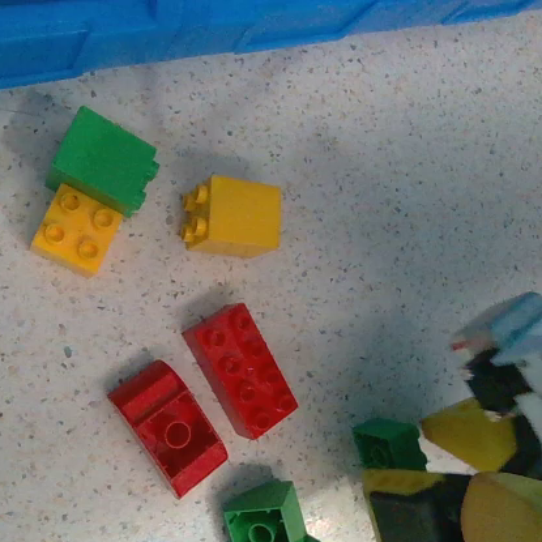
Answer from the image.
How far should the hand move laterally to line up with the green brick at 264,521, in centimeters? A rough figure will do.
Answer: 3 cm right
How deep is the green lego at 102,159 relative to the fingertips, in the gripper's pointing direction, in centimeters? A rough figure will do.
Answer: 16 cm
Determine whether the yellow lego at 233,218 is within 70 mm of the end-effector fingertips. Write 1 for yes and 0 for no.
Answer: 0
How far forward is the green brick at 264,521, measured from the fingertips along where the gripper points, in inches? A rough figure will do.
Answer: 4 in
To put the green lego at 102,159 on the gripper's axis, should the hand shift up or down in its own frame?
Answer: up
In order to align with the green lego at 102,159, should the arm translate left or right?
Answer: left
